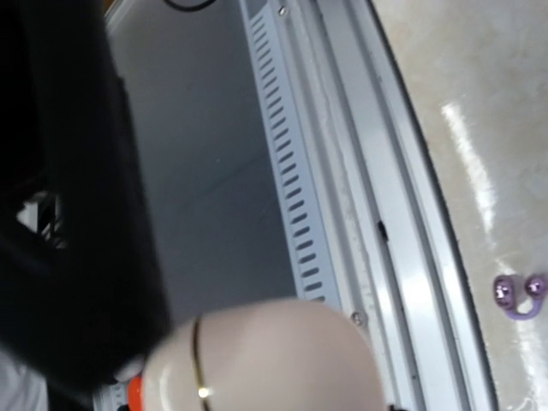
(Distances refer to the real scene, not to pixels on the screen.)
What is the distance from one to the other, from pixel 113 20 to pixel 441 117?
26.40 inches

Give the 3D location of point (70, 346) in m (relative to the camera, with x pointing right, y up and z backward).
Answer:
(-0.025, -0.018, -0.051)

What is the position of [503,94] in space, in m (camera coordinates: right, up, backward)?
(0.136, 0.065, -0.232)

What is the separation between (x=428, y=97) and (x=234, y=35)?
0.799 ft

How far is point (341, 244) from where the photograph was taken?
1.006 feet

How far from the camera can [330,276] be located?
31.0cm

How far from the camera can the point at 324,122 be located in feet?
1.09

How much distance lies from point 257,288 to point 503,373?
0.21 m

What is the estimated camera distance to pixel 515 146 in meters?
0.22

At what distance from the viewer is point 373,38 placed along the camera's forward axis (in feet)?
1.00

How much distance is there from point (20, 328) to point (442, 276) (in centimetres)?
24.2

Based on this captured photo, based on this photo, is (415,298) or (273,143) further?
(273,143)

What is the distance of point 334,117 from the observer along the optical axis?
324 mm

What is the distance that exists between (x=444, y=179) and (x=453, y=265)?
0.05 metres

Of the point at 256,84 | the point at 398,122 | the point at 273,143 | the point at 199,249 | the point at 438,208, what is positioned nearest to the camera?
the point at 438,208

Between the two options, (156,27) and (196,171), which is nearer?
(196,171)

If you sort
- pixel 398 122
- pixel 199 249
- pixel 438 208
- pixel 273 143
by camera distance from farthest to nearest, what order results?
pixel 199 249 > pixel 273 143 > pixel 398 122 > pixel 438 208

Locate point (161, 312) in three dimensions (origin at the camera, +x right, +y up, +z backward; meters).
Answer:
(-0.014, -0.014, -0.055)

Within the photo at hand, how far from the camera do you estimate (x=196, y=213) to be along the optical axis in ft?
1.47

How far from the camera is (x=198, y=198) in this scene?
1.473 feet

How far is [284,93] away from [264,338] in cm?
32.2

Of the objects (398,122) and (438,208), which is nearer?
(438,208)

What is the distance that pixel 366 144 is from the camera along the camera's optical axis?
30.1 centimetres
